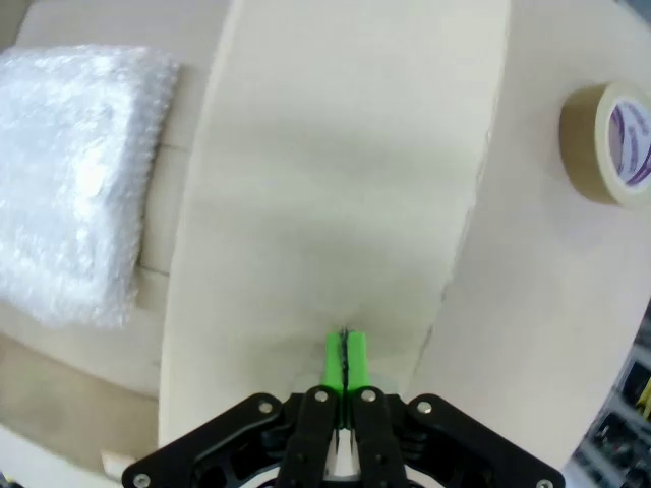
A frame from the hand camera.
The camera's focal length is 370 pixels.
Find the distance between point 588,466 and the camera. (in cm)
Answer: Close to 127.8 cm.
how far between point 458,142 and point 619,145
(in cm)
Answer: 27.1 cm
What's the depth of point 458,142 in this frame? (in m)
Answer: I'd say 0.147 m.
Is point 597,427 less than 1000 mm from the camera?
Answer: No
